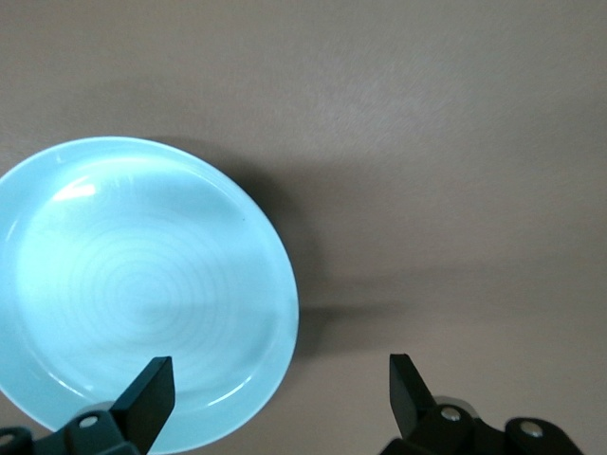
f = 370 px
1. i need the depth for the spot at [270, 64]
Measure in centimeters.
About 19.3 cm
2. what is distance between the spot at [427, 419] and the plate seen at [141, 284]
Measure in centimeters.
About 17.7 cm
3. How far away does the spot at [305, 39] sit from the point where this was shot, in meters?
About 0.190 m
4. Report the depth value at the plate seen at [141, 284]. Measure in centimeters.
About 21.8 cm
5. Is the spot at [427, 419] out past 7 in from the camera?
Nope
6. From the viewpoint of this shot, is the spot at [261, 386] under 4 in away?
Nope
